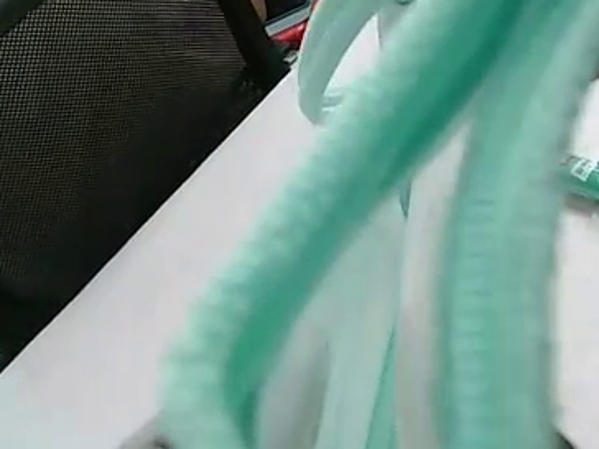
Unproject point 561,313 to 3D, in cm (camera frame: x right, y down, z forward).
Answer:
(12.0, 4.1, 33.4)

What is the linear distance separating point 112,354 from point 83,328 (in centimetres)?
5.7

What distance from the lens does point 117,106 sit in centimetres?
72.3

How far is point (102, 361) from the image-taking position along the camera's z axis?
51.9 centimetres

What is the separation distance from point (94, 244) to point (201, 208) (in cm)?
24.8

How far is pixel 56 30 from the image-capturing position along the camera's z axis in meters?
0.658

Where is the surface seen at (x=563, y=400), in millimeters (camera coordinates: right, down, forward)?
(111, 74, 307)

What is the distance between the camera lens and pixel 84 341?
549 mm

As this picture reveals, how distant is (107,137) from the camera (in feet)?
2.397

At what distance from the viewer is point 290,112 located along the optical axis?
0.591 m

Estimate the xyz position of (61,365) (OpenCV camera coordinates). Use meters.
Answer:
(-0.166, 0.099, 0.546)

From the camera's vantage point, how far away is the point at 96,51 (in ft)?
2.256

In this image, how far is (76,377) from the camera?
525 millimetres

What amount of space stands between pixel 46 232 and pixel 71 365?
0.240 m

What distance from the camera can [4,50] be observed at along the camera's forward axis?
638 mm
